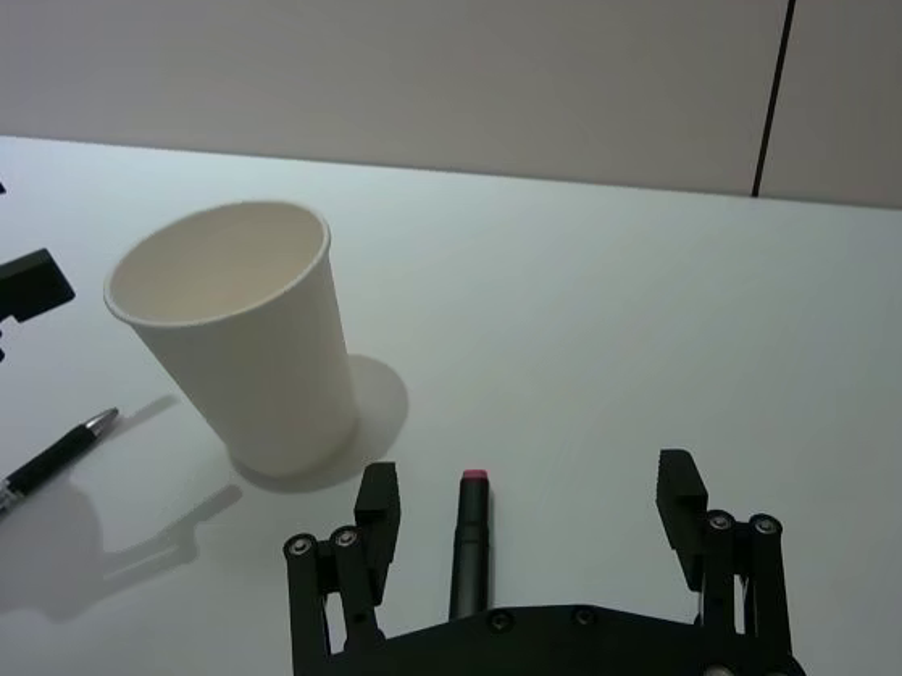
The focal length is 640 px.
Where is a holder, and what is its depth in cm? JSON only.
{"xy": [260, 339], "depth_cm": 24.6}
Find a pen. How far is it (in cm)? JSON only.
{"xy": [470, 549], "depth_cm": 26.2}
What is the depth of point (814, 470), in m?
0.301
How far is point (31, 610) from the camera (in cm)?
28.5
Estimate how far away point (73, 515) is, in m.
0.314
